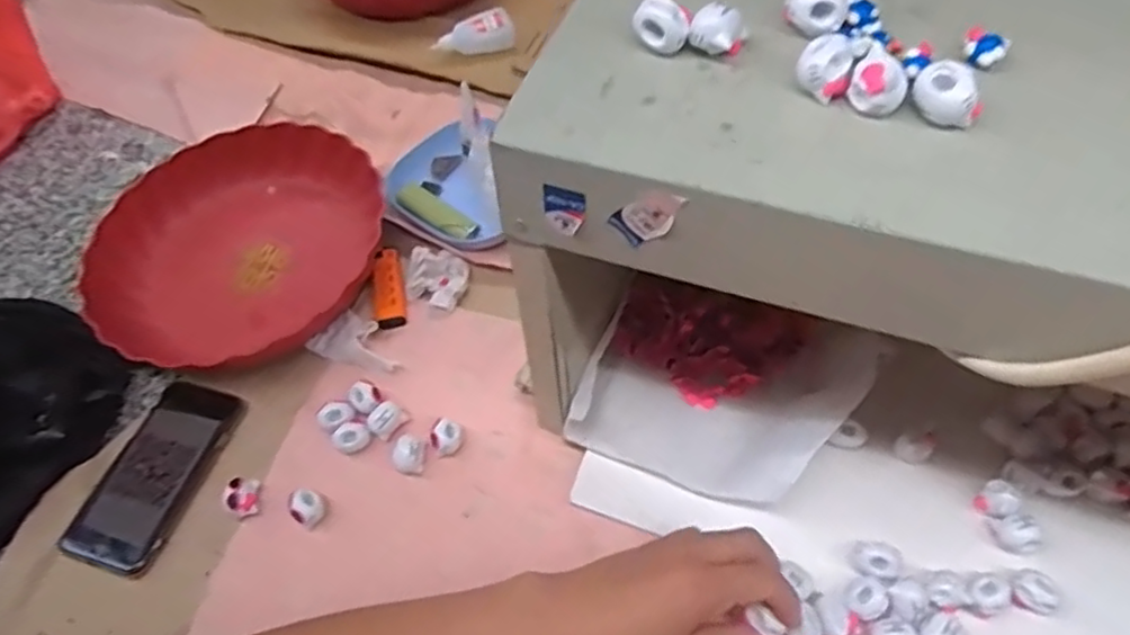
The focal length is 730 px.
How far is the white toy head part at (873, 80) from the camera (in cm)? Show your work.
Edges: (897, 59), (856, 111)
True size ≈ 2.7 cm
Size in pixels = √((897 − 856)² + (111 − 59)²) = 66 px
Distance from the camera = focal length × true size / size in pixels = 730 × 2.7 / 66 = 29.9 cm
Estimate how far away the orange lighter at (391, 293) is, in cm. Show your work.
Edges: (386, 247), (392, 329)
True size ≈ 6.7 cm
Size in pixels = √((392 − 386)² + (329 − 247)²) = 82 px
Distance from the camera = focal length × true size / size in pixels = 730 × 6.7 / 82 = 59.6 cm
